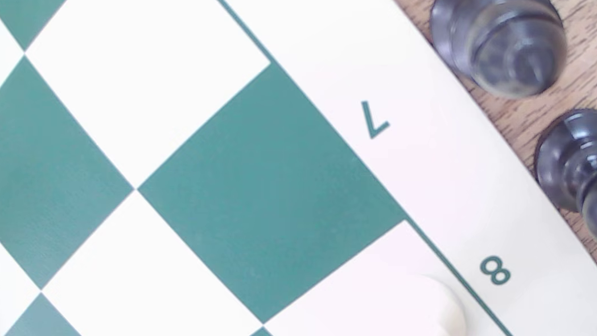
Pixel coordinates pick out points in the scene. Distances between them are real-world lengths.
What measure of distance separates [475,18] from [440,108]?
3.3 cm

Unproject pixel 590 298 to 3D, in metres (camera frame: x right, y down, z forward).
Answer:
(0.055, 0.025, 0.124)

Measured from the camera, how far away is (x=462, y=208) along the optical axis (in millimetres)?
123

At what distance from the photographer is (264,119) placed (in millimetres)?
123

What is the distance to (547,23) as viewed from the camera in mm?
75

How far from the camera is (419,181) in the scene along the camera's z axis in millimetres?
122

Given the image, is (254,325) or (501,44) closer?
(501,44)

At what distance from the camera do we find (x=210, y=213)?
0.428 ft

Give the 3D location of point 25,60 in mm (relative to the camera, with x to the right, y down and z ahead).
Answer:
(-56, -23, 127)

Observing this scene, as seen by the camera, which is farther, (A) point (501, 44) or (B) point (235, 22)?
(B) point (235, 22)

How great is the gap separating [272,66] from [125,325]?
0.209 ft

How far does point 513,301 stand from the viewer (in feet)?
0.416

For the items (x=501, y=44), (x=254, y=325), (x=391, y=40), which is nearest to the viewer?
(x=501, y=44)

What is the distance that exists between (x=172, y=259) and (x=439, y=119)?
0.190ft

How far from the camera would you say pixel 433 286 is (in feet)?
0.418

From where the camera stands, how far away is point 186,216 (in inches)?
5.17

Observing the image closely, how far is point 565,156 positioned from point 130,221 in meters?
0.082

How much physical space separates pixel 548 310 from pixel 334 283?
42 millimetres

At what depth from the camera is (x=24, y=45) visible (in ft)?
0.413

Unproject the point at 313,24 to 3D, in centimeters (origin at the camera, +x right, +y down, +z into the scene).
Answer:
(0.2, -2.4, 11.7)

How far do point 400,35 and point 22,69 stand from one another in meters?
0.075

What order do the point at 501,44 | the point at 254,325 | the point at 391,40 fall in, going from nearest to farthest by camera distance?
the point at 501,44, the point at 391,40, the point at 254,325
